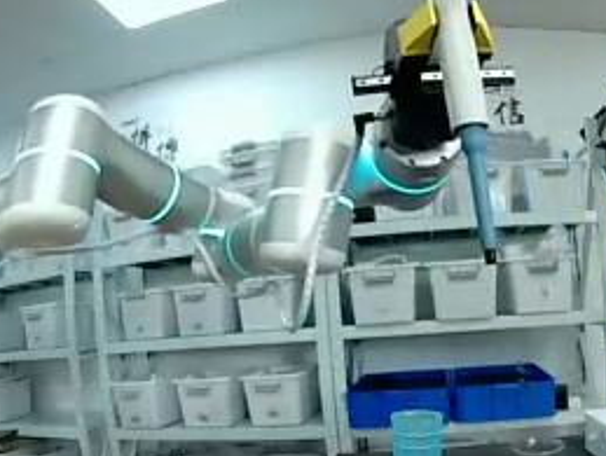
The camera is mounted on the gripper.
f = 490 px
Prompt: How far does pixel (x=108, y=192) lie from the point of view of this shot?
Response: I'd estimate 67.3 centimetres.

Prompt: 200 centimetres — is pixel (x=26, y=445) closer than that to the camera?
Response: Nope

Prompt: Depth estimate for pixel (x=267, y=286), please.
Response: That's 214.3 centimetres.

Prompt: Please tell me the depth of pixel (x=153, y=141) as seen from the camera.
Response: It's 301.2 centimetres away.

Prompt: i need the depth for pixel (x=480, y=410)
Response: Roughly 171.8 centimetres.

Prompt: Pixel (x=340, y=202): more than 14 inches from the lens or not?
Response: Yep

